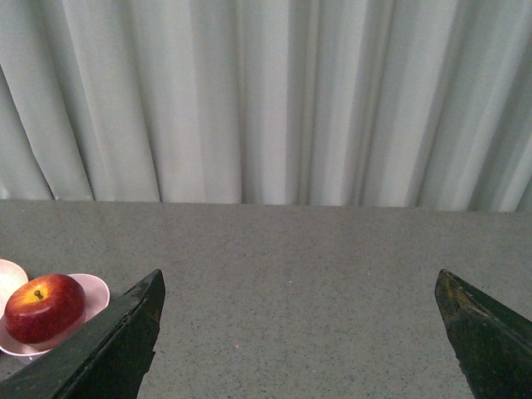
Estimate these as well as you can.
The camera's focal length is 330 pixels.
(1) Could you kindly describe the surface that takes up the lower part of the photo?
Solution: It is a flat, dark grey surface with a few small specks on it.
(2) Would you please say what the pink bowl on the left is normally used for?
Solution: Holding or serving food
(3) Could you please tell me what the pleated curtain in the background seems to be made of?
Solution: Fabric
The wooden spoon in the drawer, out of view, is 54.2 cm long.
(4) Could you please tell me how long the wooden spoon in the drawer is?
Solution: 54.2 cm
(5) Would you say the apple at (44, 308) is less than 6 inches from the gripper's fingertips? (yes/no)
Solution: No.
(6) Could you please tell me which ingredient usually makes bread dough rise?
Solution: Yeast
